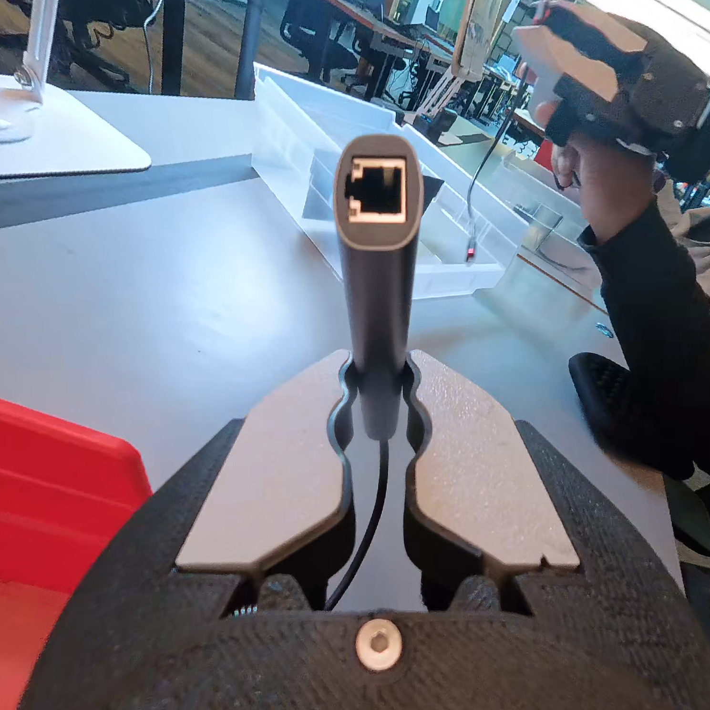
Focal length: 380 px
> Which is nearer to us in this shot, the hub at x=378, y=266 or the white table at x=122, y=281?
the hub
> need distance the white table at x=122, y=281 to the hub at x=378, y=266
27.6 centimetres
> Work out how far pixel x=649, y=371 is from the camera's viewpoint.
38.3 centimetres
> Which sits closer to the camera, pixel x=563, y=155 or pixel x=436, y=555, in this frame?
pixel x=436, y=555
